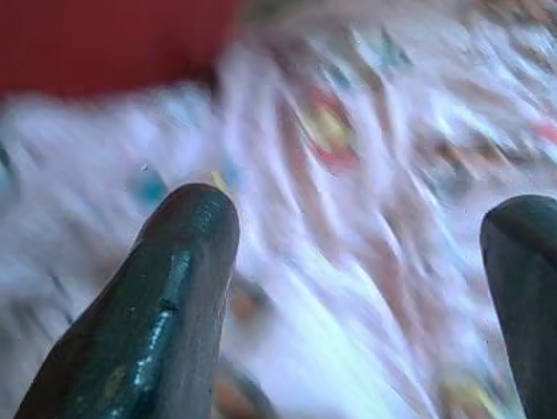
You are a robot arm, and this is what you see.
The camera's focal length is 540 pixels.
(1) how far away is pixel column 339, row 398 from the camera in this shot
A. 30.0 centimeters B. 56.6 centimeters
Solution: A.
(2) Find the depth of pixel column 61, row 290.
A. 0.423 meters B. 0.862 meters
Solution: A.
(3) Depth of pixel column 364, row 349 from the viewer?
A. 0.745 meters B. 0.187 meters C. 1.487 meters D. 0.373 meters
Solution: D.
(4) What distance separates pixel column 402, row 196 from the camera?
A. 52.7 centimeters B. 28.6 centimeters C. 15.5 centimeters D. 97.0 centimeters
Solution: A.
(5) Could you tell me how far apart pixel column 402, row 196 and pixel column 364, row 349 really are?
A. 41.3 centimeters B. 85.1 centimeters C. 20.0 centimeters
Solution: C.
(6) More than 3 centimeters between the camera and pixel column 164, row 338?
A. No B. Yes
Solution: B.
